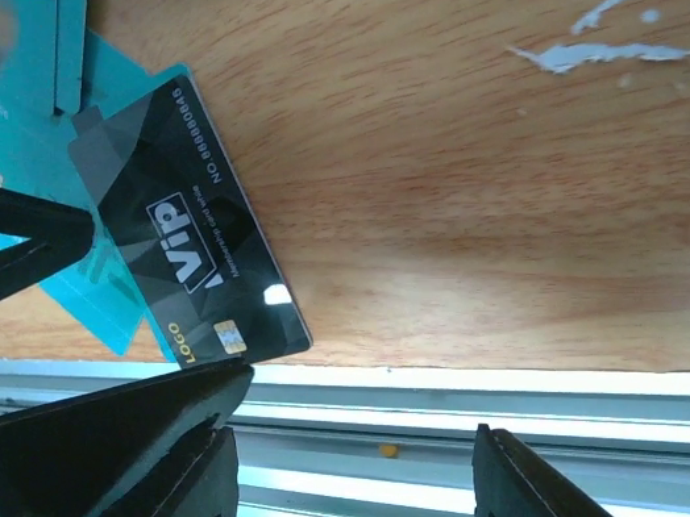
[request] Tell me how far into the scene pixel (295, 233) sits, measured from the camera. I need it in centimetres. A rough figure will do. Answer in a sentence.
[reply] The range from the camera to pixel (295, 233) is 14 cm.
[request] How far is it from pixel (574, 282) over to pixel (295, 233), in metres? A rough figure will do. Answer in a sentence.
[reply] distance from pixel (574, 282) to pixel (295, 233) is roughly 0.07 m
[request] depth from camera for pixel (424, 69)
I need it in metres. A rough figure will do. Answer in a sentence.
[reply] From the lens, pixel (424, 69) is about 0.12 m away.
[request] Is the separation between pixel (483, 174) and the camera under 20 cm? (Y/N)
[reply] Y
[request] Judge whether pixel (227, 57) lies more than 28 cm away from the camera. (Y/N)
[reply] N
